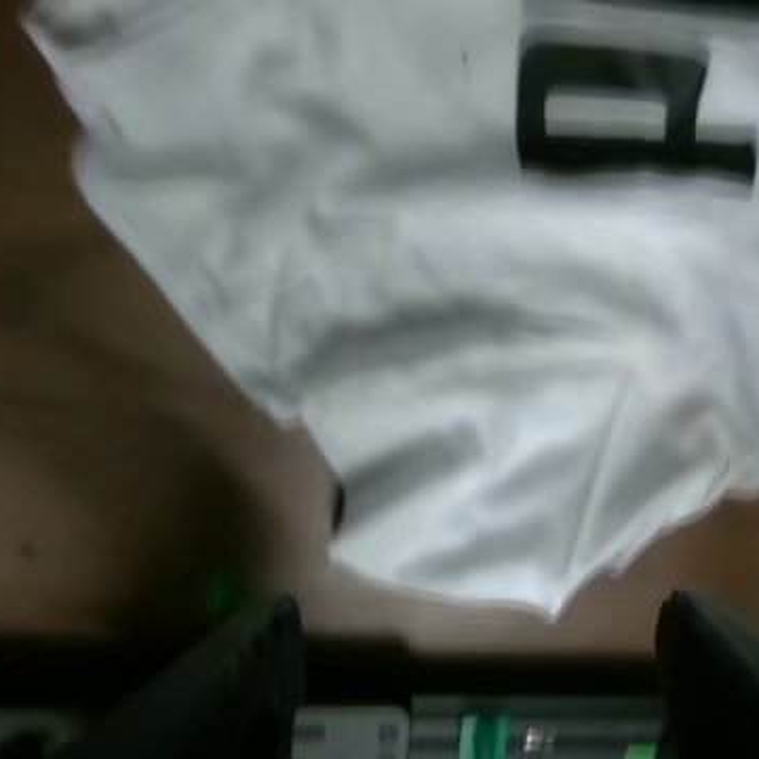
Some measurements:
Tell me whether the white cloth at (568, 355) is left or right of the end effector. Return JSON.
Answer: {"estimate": "right"}
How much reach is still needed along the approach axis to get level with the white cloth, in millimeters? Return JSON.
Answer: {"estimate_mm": 172}
